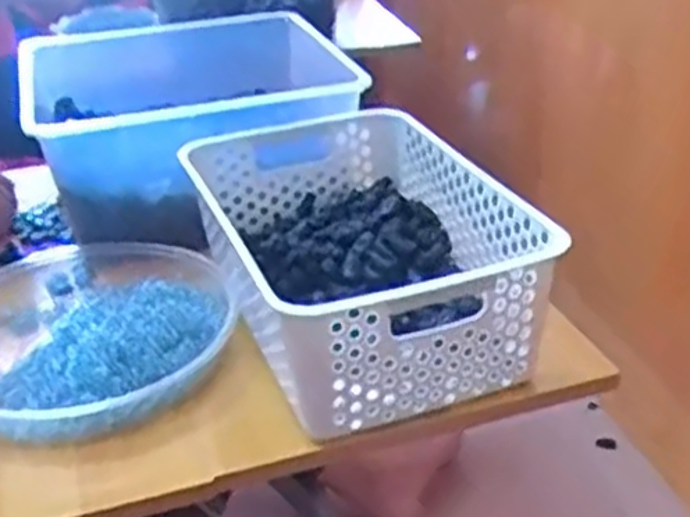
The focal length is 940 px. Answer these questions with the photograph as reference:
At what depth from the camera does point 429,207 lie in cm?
77.9

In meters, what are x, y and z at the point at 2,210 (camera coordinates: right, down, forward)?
(-0.313, -0.044, 0.864)

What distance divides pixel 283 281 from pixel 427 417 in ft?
0.558

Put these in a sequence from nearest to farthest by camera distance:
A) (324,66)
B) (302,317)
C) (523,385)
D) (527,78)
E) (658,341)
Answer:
(302,317) < (523,385) < (324,66) < (658,341) < (527,78)

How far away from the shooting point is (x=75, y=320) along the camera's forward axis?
2.292 ft

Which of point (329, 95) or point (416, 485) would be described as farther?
point (416, 485)

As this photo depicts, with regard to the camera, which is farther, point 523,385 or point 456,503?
point 456,503

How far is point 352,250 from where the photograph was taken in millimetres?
754

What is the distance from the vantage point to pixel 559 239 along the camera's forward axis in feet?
2.006

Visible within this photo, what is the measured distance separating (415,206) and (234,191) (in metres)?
0.159

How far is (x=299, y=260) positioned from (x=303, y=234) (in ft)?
0.120

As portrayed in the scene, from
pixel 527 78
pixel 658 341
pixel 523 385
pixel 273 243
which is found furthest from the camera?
pixel 527 78

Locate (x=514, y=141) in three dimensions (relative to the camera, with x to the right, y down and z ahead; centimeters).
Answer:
(29.4, -20.5, 162.4)

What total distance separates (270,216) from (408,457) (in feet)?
1.673

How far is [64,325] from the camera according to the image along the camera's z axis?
702mm

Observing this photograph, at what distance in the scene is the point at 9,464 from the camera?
62.8 centimetres

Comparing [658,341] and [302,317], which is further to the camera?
[658,341]

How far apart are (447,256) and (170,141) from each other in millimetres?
252

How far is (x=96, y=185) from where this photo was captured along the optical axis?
2.568ft

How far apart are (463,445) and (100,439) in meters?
0.768

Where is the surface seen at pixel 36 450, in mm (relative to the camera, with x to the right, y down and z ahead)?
(-202, 126, 620)

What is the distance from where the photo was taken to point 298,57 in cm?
100.5

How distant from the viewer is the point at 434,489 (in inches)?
51.15
